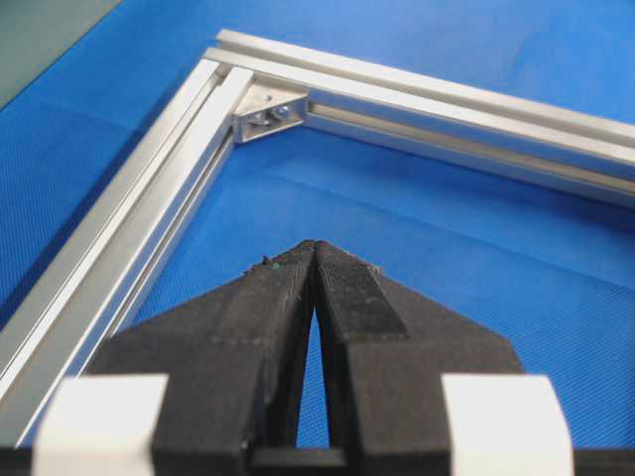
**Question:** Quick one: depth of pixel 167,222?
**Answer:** 272 mm from the camera.

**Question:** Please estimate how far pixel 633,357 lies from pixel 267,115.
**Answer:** Straight line: 201 mm.

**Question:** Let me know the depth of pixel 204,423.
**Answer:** 63 mm or so.

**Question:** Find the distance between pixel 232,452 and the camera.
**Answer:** 60 mm, roughly.

